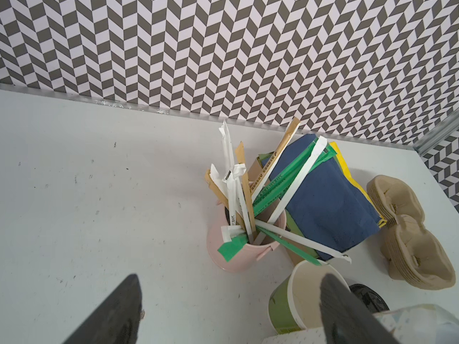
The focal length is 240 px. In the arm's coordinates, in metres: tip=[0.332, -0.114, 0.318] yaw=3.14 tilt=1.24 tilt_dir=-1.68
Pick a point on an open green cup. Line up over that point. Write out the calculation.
Open green cup: pixel (291, 298)
Spot straight below the gripper: below the picture
Offset right in the picture ≈ 0.158 m
Offset up in the picture ≈ 0.049 m
Picture right, in the arm's axes = (cos(yaw), sin(yaw)) = (cos(3.14), sin(3.14)) = (-1.000, 0.002)
Picture up, in the arm's axes = (-sin(yaw), cos(yaw)) = (-0.002, -1.000)
Move = offset right × picture right + offset up × picture up = 0.158 × (-1.000, 0.002) + 0.049 × (-0.002, -1.000) = (-0.158, -0.049) m
New position = tip + move = (0.332, -0.114) + (-0.158, -0.049) = (0.174, -0.163) m
Distance to move = √((-0.158)² + (-0.049)²) = 0.165 m
Lined up to begin with (within 0.02 m)? 0.165 ≥ 0.02, so no
